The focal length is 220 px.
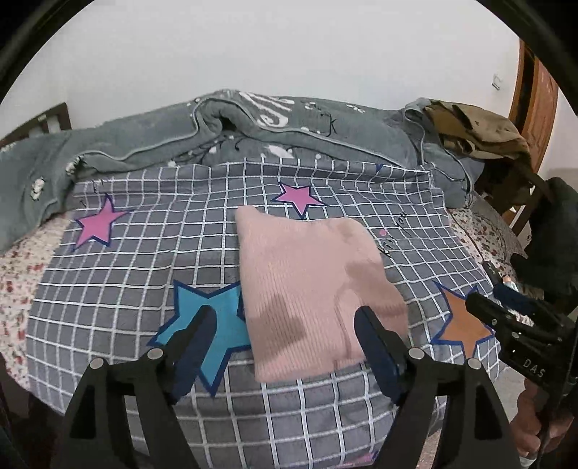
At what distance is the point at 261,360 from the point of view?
0.226m

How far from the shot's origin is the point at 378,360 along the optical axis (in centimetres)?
7.7

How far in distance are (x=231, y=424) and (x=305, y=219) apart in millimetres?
391

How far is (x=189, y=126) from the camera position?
1.527 feet

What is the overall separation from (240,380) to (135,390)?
0.205 meters

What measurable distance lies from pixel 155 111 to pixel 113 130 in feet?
0.492

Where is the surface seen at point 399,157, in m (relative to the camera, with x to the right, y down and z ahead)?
(0.332, -0.273, 0.547)

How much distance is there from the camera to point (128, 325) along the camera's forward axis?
0.240 m

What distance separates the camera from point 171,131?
45.7 cm

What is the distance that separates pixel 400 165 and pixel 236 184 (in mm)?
450

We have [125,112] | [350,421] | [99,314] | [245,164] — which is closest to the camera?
[350,421]

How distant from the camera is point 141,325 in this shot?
0.806 feet

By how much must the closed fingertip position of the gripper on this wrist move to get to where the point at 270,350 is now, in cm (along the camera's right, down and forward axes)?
(-1.6, 7.8, 10.1)

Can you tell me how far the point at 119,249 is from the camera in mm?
332

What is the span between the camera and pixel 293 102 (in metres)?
0.587

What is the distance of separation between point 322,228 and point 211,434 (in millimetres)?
349

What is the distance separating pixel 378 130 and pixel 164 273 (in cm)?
67.2

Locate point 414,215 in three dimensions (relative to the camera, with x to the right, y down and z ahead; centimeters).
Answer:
(33.0, -9.1, 49.8)

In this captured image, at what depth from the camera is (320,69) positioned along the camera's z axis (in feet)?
2.074

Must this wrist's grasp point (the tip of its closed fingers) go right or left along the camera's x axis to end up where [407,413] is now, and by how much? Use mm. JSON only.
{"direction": "right", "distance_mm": 35}

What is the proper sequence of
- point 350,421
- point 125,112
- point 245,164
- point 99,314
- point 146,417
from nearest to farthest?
point 146,417 < point 350,421 < point 99,314 < point 245,164 < point 125,112

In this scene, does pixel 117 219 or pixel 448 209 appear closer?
pixel 117 219

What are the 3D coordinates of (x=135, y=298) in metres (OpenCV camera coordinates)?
(-0.224, 0.071, 0.272)

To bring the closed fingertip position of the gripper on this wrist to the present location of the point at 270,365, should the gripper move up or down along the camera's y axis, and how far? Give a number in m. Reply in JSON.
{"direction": "down", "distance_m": 0.093}

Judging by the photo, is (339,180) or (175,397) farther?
(339,180)

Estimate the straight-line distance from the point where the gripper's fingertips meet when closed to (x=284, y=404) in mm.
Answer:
173

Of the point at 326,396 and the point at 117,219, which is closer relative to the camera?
the point at 326,396
